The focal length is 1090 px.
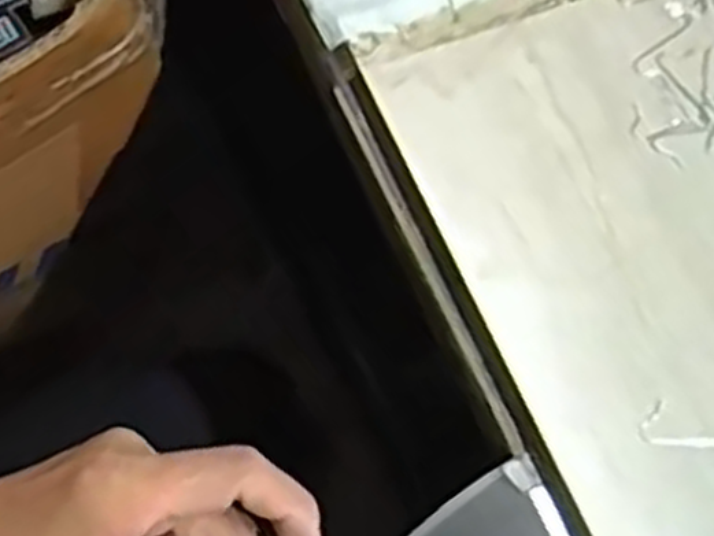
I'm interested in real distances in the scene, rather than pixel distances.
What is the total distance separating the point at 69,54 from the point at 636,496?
0.974 feet

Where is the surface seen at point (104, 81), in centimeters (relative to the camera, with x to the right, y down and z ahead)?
(-12.3, -9.0, 52.3)

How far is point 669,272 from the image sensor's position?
17.14 inches

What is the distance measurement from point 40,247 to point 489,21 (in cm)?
34.0

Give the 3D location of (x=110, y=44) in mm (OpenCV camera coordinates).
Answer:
(-114, -102, 499)

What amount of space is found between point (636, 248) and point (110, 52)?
0.816 feet

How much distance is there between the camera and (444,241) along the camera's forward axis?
17.02 inches

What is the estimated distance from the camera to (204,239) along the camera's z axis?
2.893 feet

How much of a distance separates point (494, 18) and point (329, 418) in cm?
48.2

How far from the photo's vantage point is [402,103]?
451mm

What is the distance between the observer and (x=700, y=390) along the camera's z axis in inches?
16.68

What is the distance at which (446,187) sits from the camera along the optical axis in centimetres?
43.9

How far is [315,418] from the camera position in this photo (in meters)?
0.889

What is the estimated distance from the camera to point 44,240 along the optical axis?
669 mm

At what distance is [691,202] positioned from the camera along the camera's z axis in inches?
17.79

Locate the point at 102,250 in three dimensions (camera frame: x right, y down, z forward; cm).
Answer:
(-20.8, -1.5, 86.9)
